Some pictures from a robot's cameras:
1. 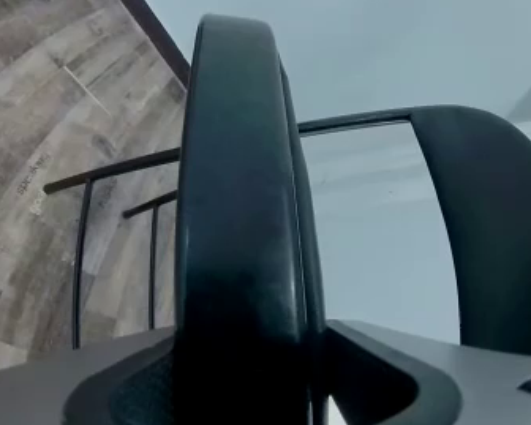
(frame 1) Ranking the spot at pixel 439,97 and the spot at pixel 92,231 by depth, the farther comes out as the spot at pixel 439,97.
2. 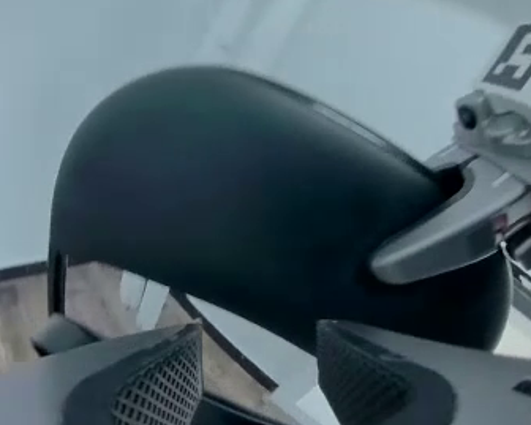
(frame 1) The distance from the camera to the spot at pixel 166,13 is 77 centimeters.
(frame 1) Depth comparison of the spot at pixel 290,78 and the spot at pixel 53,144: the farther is the spot at pixel 290,78.
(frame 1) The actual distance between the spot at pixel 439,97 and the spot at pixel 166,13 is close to 133 centimeters.
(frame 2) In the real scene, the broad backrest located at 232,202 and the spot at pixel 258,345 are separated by 97 centimeters, point to point.
